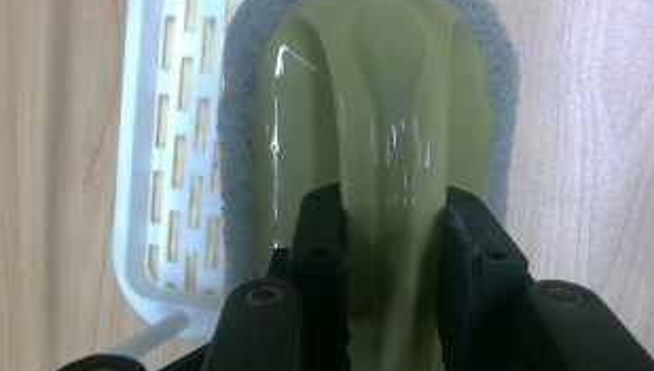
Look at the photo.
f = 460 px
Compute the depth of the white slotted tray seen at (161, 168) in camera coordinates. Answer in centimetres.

20 centimetres.

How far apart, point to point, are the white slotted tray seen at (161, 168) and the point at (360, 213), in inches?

5 inches.

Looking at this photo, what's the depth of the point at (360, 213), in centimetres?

9 centimetres.

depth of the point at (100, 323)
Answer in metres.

0.22 metres.

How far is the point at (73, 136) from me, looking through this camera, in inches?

9 inches.

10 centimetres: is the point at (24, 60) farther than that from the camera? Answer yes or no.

Yes.

